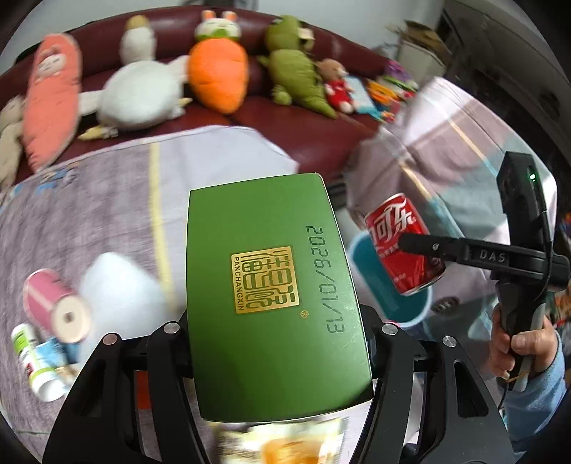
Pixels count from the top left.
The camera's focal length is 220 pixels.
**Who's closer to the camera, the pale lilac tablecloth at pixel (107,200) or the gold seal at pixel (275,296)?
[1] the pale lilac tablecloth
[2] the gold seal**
2

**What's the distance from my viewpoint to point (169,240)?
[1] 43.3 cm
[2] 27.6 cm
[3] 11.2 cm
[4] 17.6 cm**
2

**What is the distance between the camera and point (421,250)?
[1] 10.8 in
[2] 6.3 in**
2

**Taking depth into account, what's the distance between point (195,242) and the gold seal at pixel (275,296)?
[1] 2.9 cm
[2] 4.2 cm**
2

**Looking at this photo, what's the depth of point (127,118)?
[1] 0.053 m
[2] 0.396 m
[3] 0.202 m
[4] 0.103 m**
2

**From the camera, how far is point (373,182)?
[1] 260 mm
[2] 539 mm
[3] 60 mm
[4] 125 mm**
2

